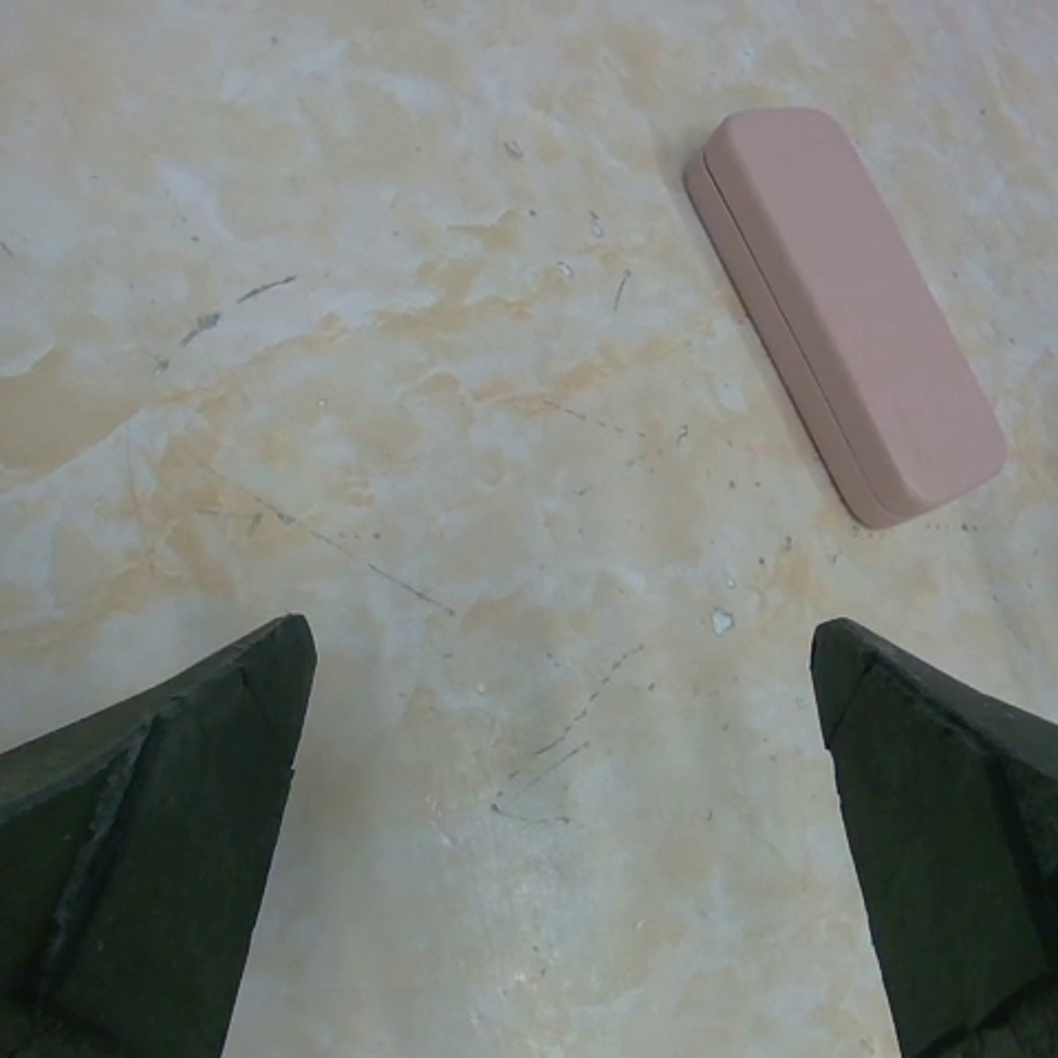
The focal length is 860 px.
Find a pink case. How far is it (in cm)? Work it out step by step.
Position in the image: (895, 413)
Endpoints: (743, 112), (942, 503)
Size in pixels = √((942 - 743)² + (503 - 112)²) = 439 px
Real size ≈ 15.9 cm
Depth = focal length · real size / size in pixels = 860 · 15.9 / 439 = 31.1 cm
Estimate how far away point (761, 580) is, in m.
0.291
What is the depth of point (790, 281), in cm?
30.6
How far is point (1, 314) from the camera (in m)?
0.208
